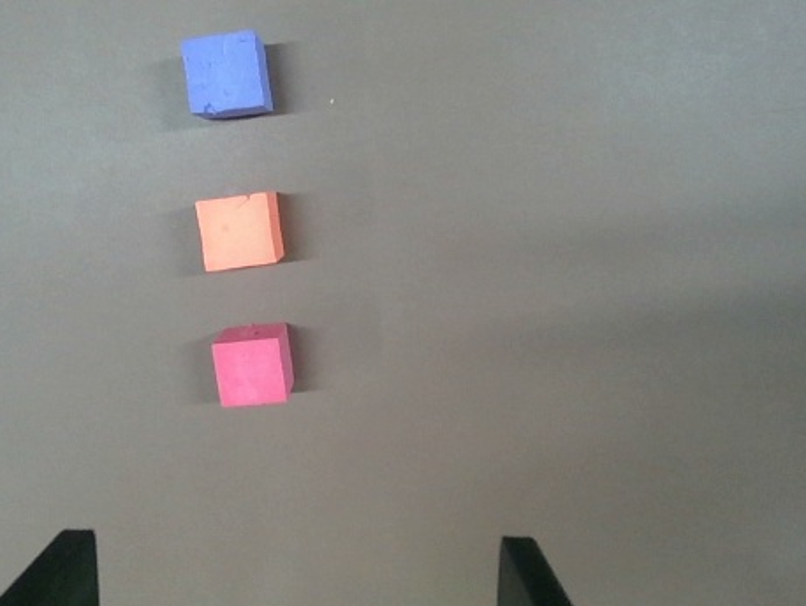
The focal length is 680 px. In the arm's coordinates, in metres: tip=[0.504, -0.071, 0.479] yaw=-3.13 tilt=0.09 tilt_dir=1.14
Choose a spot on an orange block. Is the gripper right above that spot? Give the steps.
Orange block: at (240, 226)
Going straight down, the gripper lands at: (350, 297)
Offset right in the picture: about -0.089 m
Offset up in the picture: about 0.070 m
Picture right, in the arm's axes = (cos(yaw), sin(yaw)) = (cos(-3.13), sin(-3.13)) = (-1.000, -0.012)
Picture up, in the arm's axes = (-sin(yaw), cos(yaw)) = (0.012, -1.000)
Move = offset right * picture right + offset up * picture up = -0.089 * (-1.000, -0.012) + 0.070 * (0.012, -1.000) = (0.090, -0.069) m
Goal = tip + move = (0.504, -0.071) + (0.090, -0.069) = (0.594, -0.140) m
Distance to move = sqrt(0.090^2 + (-0.069)^2) = 0.113 m
Lined up (within 0.02 m)? 0.113 >= 0.02, so no
